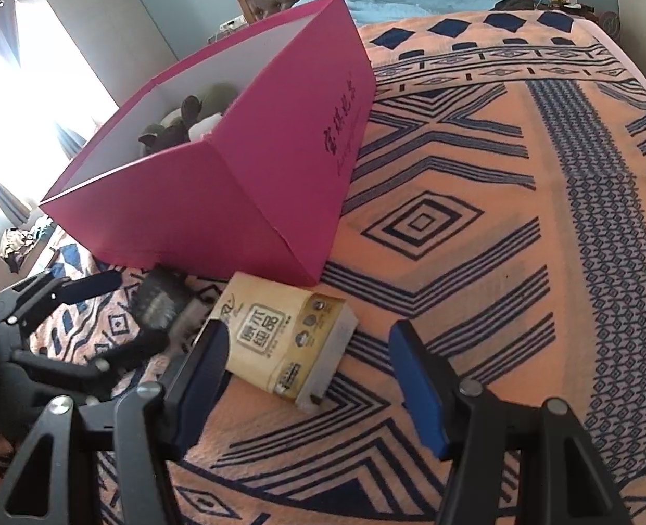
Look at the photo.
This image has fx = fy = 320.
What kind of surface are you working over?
I'm working over what looks like a bed covered with a patterned cloth.
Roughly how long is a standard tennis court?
A standard tennis court is about 23.8 metres, or 78 feet, long.
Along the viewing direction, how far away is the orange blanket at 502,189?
about 0.168 metres
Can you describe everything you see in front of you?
A large pink open box with some grey and white soft-looking things inside sits on an orange cloth with dark blue geometric patterns. A yellowish packet with Chinese writing lies in front of the box, with a dark packet beside it. Black gripper parts with blue pads are visible in the foreground, and bright light comes in at the left.
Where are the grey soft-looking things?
In the pink box
